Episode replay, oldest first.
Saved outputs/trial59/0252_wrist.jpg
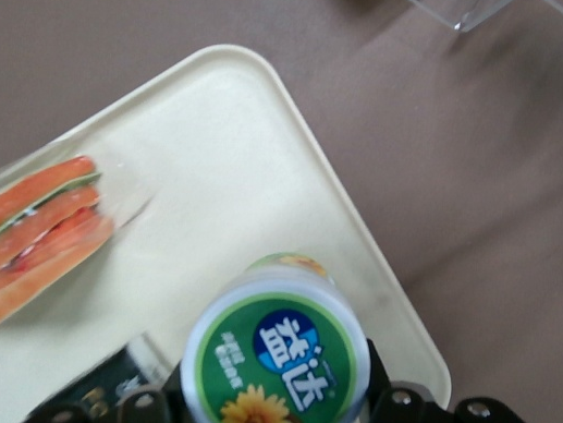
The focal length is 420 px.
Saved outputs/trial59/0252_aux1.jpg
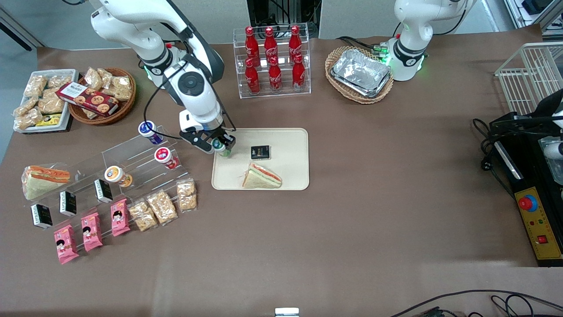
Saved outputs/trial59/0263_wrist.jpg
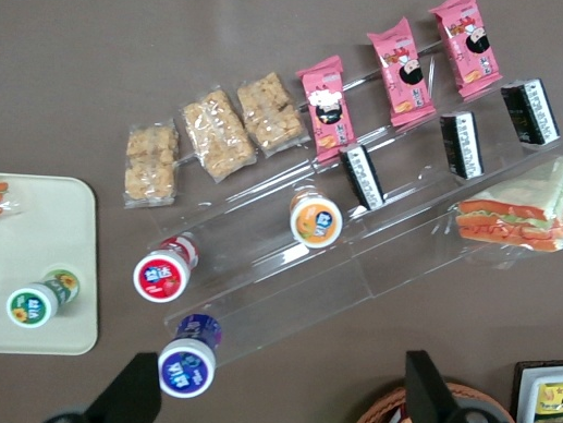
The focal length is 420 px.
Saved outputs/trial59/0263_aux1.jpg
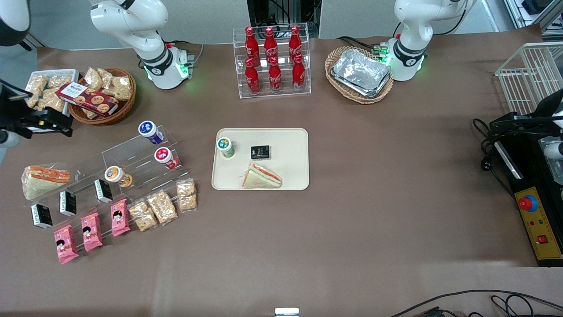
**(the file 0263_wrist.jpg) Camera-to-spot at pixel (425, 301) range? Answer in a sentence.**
By my estimate, the spot at pixel (425, 301) is 0.641 metres from the camera.

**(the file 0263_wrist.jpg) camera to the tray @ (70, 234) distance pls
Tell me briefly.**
The depth of the tray @ (70, 234) is 0.622 metres.

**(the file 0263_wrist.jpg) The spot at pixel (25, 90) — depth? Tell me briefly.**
The spot at pixel (25, 90) sits 0.589 metres from the camera.

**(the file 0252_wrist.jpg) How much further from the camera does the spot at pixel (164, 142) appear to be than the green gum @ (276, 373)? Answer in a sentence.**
Relative to the camera, the spot at pixel (164, 142) is deeper than the green gum @ (276, 373) by 0.137 metres.

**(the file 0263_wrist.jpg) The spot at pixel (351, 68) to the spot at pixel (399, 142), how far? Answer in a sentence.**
Taking depth into account, the spot at pixel (351, 68) and the spot at pixel (399, 142) are 0.125 metres apart.

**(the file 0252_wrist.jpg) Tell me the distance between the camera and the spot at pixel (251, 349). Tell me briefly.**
The spot at pixel (251, 349) sits 0.120 metres from the camera.

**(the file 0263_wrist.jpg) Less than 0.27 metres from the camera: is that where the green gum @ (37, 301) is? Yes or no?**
no

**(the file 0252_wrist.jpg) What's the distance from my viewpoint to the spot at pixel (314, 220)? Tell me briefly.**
The spot at pixel (314, 220) sits 0.256 metres from the camera.

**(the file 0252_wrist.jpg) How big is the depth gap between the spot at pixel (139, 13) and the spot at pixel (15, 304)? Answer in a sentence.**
The camera's distance to the spot at pixel (139, 13) is greater than its distance to the spot at pixel (15, 304) by 0.057 metres.

